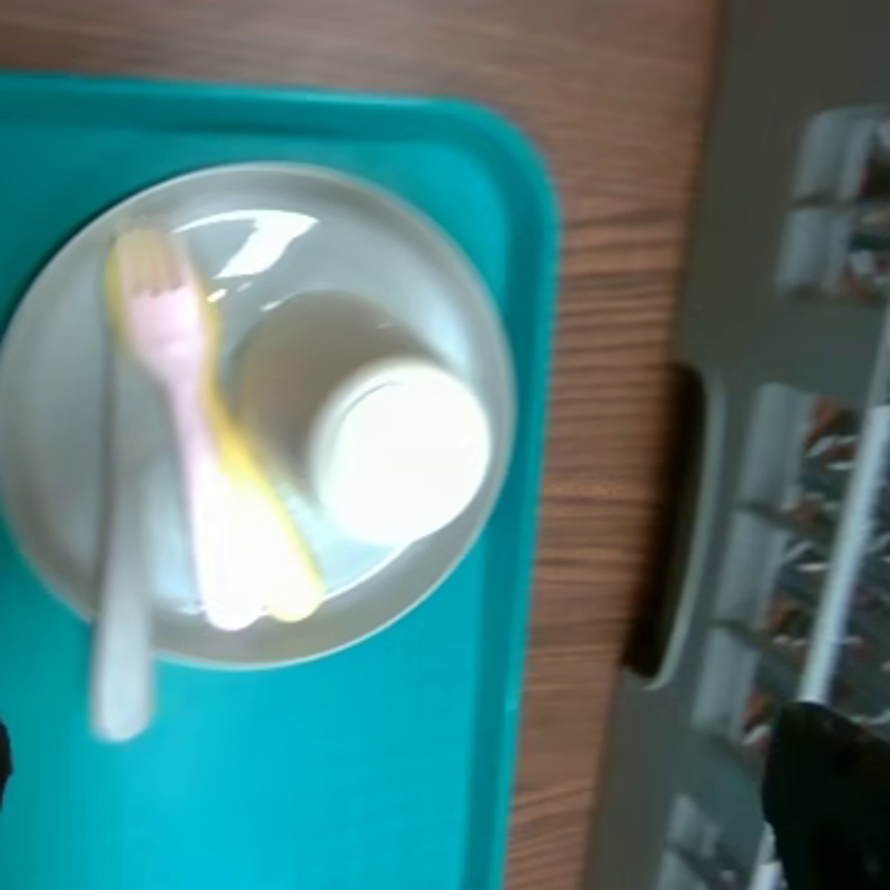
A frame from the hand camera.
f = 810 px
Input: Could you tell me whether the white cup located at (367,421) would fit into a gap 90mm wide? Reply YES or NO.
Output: YES.
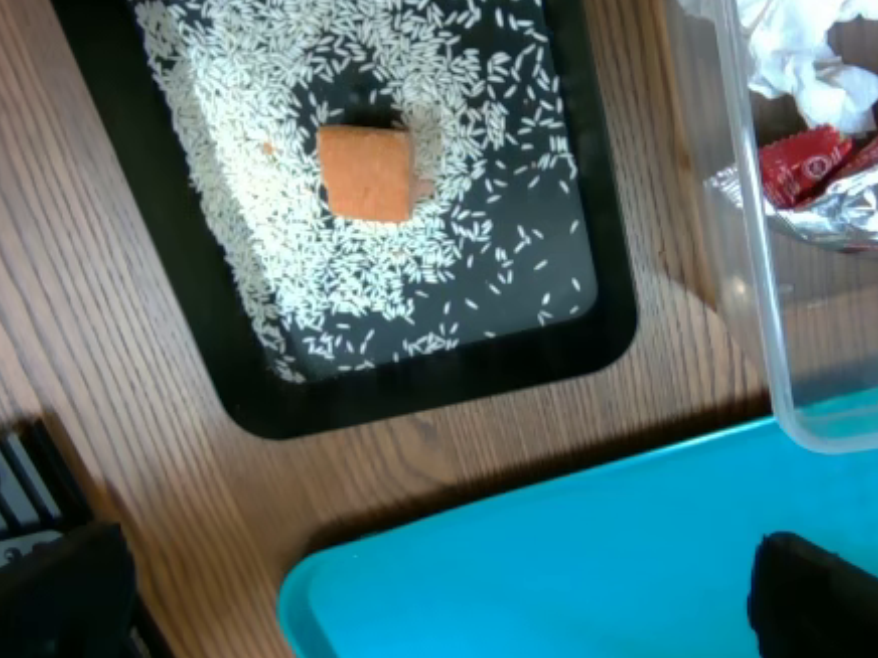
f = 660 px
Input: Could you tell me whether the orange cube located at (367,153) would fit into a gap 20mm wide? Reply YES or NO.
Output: NO.
